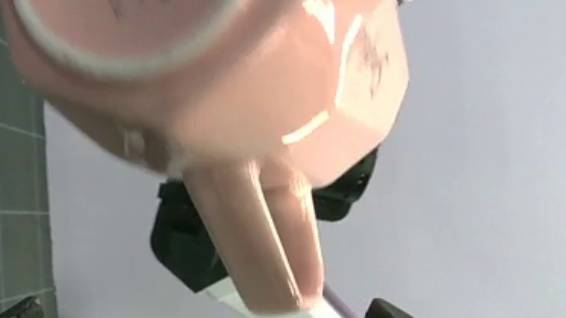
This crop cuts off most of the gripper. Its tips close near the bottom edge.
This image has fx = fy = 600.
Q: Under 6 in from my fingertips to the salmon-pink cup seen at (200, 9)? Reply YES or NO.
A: YES
